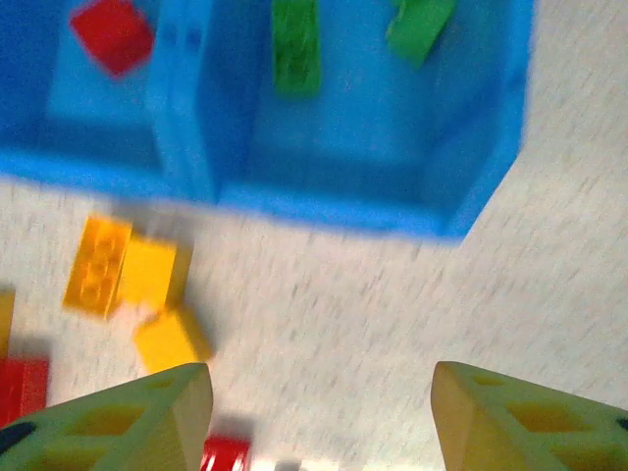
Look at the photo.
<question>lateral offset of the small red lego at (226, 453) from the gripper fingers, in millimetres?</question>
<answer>Close to 60 mm to the left.</answer>
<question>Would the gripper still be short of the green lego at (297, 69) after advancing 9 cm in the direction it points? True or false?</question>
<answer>True</answer>
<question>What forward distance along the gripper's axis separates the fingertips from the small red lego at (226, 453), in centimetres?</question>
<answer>Roughly 9.3 cm ahead of the tips.</answer>
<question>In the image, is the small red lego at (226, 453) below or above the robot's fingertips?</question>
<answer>In the image, the small red lego at (226, 453) is below the robot's fingertips.</answer>
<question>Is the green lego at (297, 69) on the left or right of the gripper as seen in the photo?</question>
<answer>Looks like left.</answer>
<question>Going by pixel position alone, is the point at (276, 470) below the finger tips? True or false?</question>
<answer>True.</answer>
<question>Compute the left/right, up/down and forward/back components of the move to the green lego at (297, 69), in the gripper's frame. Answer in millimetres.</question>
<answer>Move the gripper 14 mm to the left, 61 mm up and 213 mm forward.</answer>
